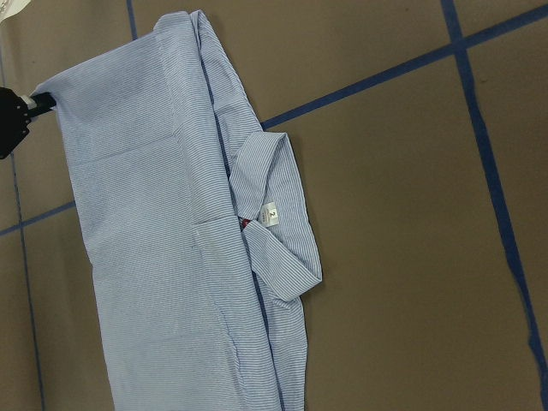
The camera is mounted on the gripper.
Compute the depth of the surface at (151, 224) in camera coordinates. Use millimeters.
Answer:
The camera is 543 mm from the surface at (151, 224).
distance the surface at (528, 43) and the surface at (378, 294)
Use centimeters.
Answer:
~25.1 cm
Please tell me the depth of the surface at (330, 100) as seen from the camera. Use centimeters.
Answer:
41.1 cm or so.
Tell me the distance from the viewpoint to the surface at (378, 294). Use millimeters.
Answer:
Approximately 382 mm.
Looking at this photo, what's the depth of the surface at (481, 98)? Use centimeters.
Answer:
Depth: 33.7 cm.
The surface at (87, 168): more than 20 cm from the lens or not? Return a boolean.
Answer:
true
